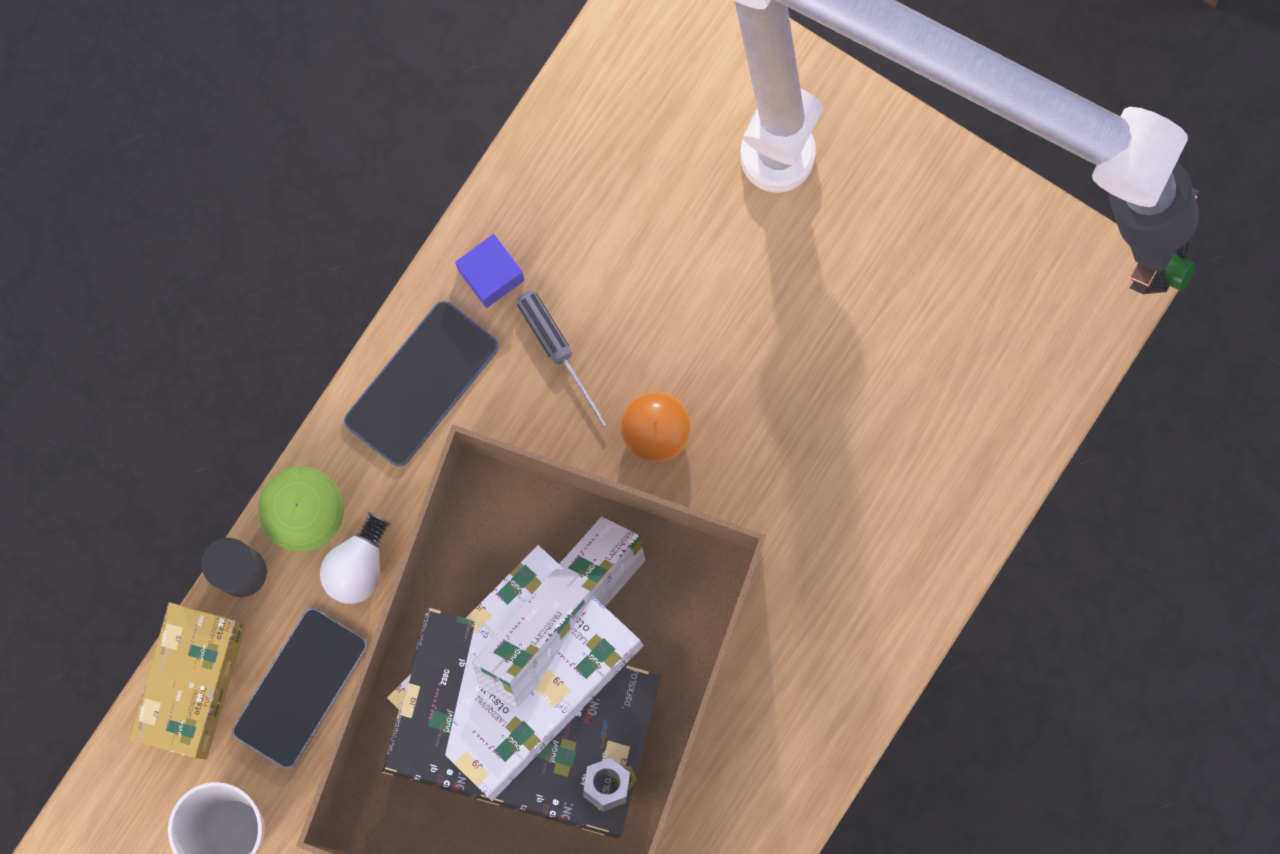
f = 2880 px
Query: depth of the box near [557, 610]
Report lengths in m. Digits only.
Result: 2.59
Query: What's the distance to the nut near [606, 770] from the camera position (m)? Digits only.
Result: 2.58
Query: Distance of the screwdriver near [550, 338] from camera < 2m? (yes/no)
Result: No.
